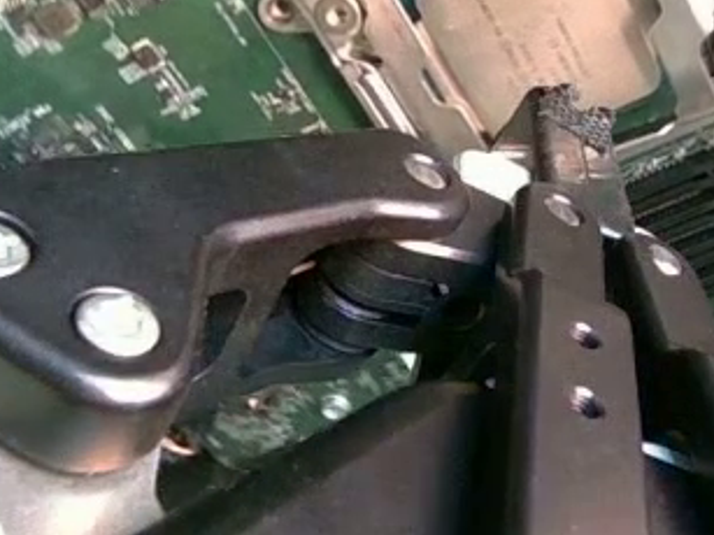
Question: Camera distance of pixel [63, 531]? Measure in centimeters.
Answer: 7.1

Question: Camera distance of pixel [496, 303]? Measure in centimeters.
Answer: 10.2

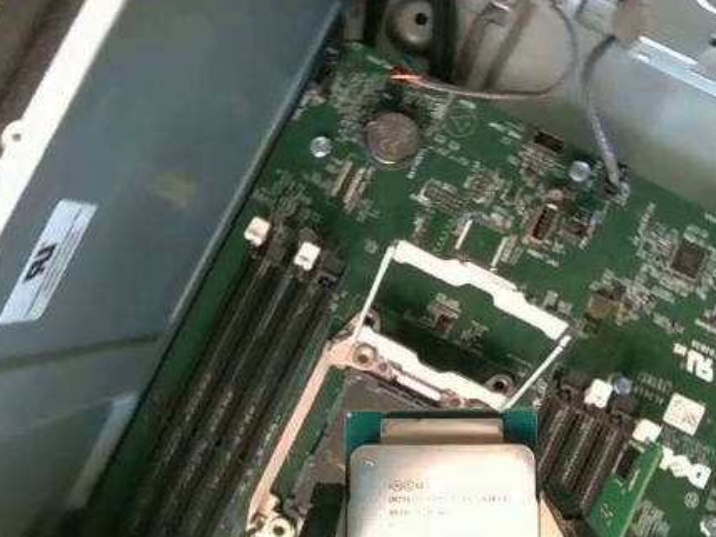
Question: Camera distance of pixel [691, 200]? Measure in centimeters.
Answer: 24.6

Question: Camera distance of pixel [660, 407]? Measure in centimeters.
Answer: 24.4

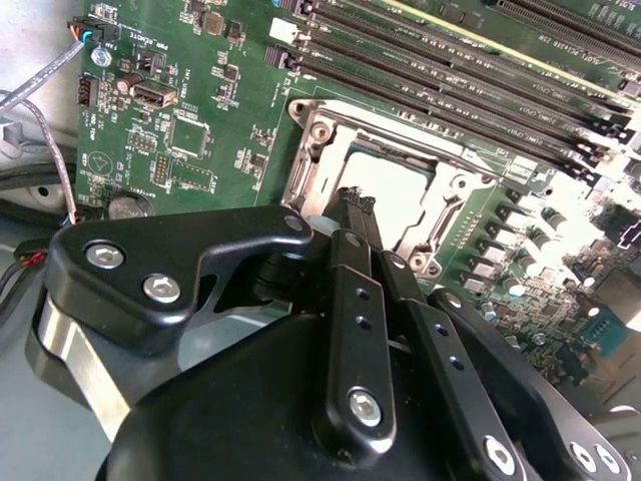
Question: Camera distance of pixel [472, 457]? Measure in centimeters.
Answer: 6.4

Question: Camera distance of pixel [227, 410]? Measure in centimeters.
Answer: 6.2

